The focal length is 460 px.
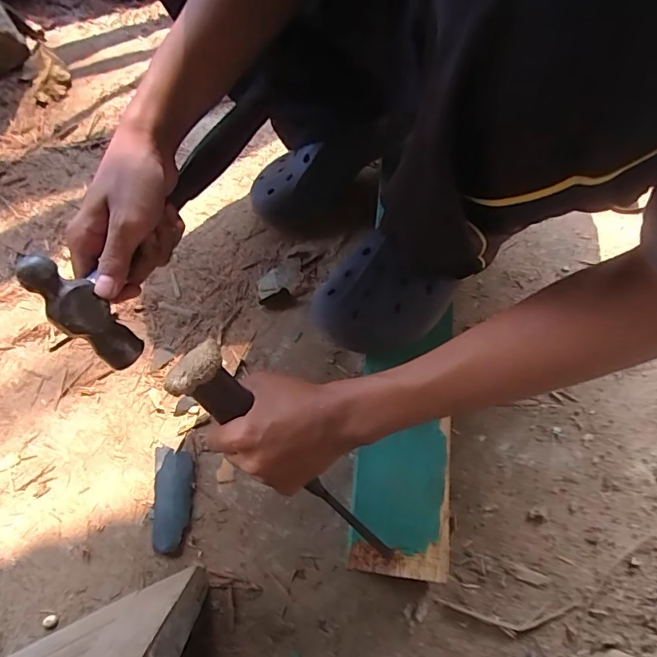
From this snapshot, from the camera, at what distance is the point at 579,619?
48.2 cm

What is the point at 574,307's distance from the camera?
302mm

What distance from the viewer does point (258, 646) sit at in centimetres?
43.9

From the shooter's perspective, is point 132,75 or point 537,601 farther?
point 132,75

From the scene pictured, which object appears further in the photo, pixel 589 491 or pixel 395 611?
pixel 589 491

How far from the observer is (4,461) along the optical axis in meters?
0.503

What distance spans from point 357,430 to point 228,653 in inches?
11.24

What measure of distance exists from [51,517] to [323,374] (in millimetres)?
347

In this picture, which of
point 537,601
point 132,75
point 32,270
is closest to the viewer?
point 32,270

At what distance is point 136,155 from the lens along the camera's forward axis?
1.050ft

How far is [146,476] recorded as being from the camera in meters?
0.503

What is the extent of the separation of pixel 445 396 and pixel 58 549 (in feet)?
1.461

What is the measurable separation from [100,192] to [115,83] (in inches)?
20.62

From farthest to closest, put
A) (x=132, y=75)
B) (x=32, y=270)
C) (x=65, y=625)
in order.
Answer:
1. (x=132, y=75)
2. (x=65, y=625)
3. (x=32, y=270)

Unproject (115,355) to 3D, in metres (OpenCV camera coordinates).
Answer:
(-0.159, 0.021, 0.333)

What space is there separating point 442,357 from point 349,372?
0.239 meters

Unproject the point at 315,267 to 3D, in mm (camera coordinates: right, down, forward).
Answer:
(-18, -80, 621)

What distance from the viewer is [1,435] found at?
518 millimetres

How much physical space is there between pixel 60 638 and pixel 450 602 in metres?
0.385

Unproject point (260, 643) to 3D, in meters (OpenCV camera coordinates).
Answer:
(-0.068, 0.313, 0.441)

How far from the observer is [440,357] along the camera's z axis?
0.338m

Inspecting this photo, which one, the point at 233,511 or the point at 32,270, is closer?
the point at 32,270

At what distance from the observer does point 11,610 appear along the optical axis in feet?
1.457
